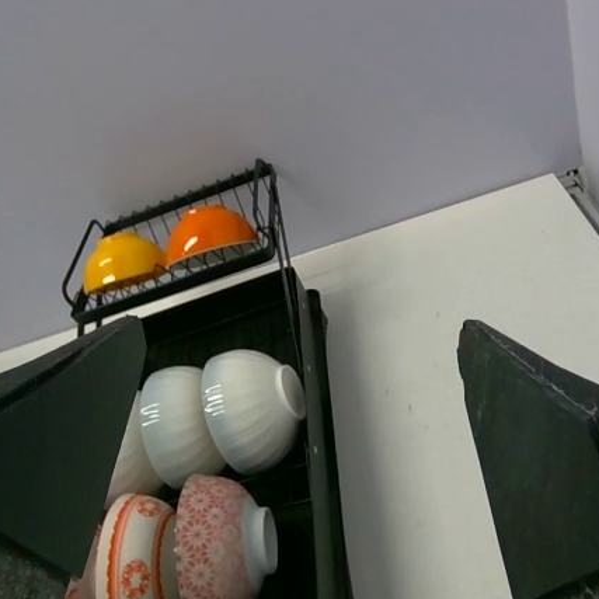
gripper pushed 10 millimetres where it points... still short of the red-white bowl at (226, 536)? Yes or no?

Yes

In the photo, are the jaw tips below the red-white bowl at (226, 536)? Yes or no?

No

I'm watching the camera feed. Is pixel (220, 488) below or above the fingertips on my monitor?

Below

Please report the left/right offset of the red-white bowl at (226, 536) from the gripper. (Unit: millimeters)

Left: 61 millimetres

